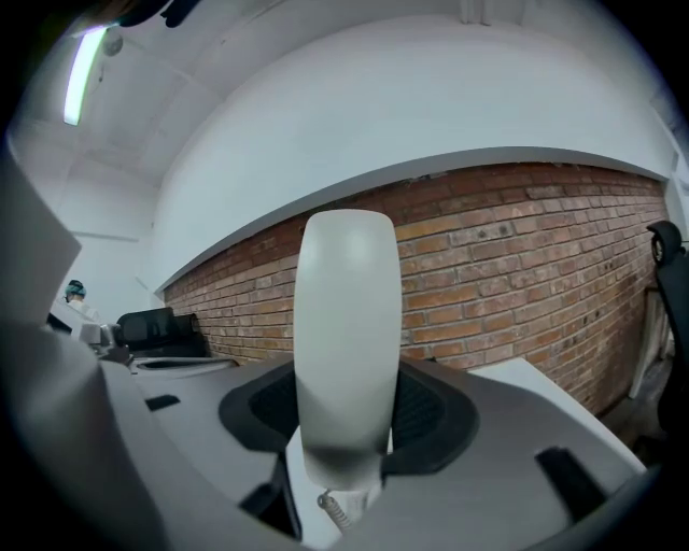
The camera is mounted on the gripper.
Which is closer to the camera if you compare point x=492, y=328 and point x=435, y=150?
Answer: Point x=435, y=150
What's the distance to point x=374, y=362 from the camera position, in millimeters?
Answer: 65 mm
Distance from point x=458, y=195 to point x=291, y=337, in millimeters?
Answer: 863 mm
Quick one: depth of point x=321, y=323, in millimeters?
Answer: 71 mm
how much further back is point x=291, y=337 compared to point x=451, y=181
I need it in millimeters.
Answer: 203 mm
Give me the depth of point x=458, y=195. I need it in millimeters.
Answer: 465 mm
